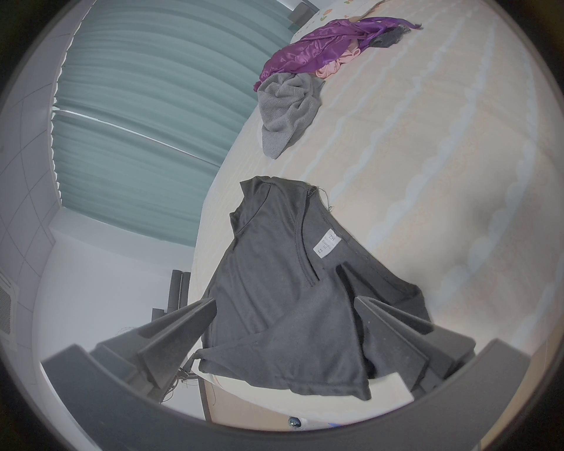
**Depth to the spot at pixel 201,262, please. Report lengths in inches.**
28.2 inches or so.

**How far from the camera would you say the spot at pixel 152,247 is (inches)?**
It's about 78.3 inches away.

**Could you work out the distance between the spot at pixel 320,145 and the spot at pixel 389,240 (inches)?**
It comes to 7.4 inches.

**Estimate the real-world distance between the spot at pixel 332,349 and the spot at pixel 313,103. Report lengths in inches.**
It comes to 15.8 inches.

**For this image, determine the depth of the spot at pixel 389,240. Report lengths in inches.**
The spot at pixel 389,240 sits about 4.8 inches away.

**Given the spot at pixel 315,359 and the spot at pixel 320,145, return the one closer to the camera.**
Going with the spot at pixel 315,359.

